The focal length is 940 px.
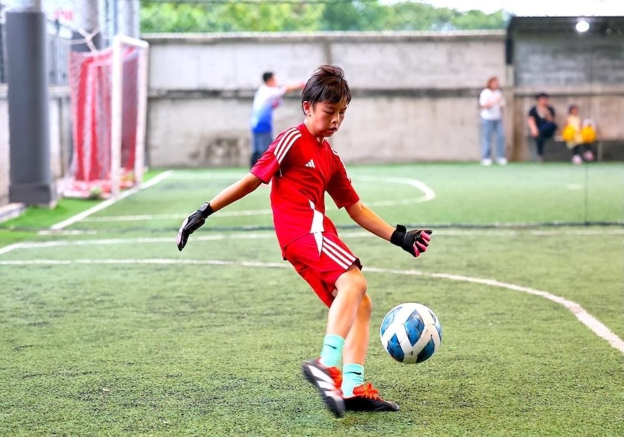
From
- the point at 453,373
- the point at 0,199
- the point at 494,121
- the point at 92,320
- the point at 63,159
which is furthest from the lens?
the point at 494,121

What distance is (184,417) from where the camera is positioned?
3.80 m

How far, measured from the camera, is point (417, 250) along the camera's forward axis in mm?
4031

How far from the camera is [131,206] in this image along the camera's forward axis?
1295 cm

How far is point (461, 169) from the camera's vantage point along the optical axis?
66.0 ft

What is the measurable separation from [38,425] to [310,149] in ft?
5.10

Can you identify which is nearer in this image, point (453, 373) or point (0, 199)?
point (453, 373)

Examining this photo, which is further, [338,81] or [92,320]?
[92,320]

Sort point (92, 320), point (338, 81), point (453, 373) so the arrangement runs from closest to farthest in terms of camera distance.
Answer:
point (338, 81) → point (453, 373) → point (92, 320)

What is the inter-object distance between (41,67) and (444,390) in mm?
9311

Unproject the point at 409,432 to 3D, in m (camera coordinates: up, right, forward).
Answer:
(-0.83, 0.38, 3.62)

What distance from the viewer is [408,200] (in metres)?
13.4

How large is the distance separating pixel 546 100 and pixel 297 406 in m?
19.4

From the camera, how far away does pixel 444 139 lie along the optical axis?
898 inches

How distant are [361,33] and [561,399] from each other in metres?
19.2

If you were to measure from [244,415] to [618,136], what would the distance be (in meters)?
20.5

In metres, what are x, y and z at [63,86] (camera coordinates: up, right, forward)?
(2.42, -4.55, 17.17)

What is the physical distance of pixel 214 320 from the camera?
5.78m

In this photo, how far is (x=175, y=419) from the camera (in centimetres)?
377

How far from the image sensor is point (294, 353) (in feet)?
16.2

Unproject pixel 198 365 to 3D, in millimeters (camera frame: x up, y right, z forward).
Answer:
(-735, -567, 4684)

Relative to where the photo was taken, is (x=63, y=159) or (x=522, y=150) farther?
(x=522, y=150)

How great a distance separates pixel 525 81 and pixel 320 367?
2039 centimetres
